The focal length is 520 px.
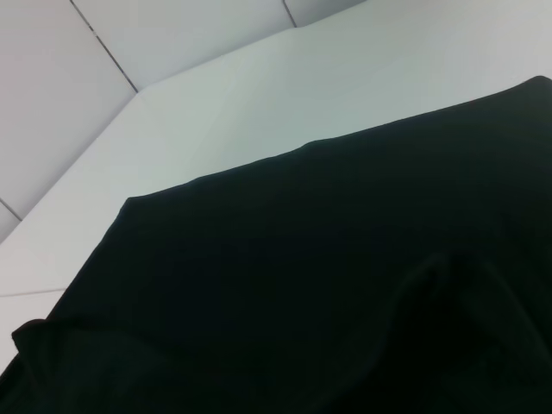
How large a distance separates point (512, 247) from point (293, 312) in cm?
16.2

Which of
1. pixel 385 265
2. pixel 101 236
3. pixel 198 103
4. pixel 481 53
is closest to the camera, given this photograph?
pixel 385 265

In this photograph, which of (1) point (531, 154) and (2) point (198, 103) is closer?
(1) point (531, 154)

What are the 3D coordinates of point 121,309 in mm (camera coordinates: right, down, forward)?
(-158, 99, 520)

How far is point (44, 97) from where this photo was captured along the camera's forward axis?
98.5 cm

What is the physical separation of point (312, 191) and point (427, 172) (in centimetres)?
11.5

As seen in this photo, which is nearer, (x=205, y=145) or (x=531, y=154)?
(x=531, y=154)

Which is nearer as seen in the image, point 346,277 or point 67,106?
point 346,277

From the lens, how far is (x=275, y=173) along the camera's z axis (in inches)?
22.76

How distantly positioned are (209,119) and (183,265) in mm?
356

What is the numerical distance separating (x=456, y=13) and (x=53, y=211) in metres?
0.67

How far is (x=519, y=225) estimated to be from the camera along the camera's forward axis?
0.36 meters

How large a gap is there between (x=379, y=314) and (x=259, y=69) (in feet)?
2.04

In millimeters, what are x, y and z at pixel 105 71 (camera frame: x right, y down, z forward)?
(-367, -288, 1102)

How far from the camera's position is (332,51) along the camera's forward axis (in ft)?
2.57

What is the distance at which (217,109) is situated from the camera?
0.84 m

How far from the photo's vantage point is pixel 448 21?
0.66 m

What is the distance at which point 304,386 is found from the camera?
1.134ft

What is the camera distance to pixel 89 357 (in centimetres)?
47.7

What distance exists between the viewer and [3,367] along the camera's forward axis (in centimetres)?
55.4

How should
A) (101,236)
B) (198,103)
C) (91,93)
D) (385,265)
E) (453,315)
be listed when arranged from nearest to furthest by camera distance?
(453,315) < (385,265) < (101,236) < (198,103) < (91,93)

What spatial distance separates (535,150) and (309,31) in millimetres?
594

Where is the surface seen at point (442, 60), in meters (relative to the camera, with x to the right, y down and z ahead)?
(0.181, -0.166, 0.592)
